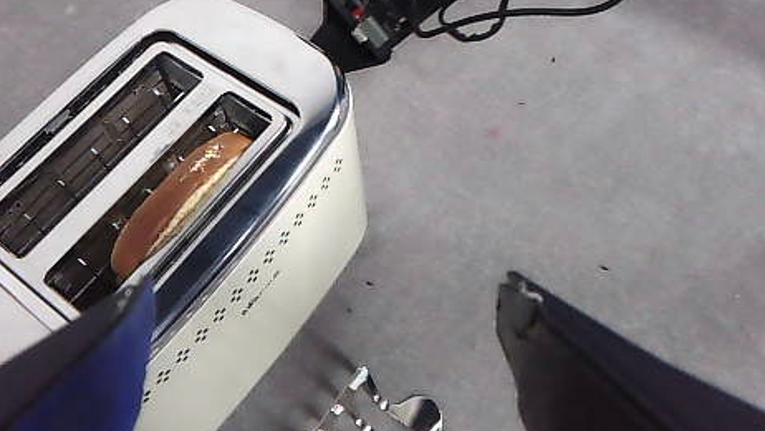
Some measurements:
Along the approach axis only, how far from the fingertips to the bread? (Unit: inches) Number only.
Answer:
9.4
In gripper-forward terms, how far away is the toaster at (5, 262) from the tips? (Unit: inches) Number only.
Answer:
8.7
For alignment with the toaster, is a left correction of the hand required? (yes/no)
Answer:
yes
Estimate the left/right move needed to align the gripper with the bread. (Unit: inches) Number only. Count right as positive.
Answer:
-3.3
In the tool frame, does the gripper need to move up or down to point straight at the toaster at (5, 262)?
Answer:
down
